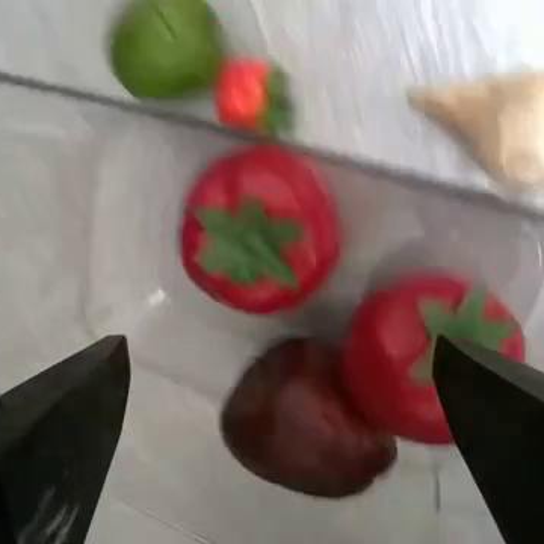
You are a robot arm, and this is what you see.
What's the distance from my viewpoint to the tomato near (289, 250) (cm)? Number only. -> 17
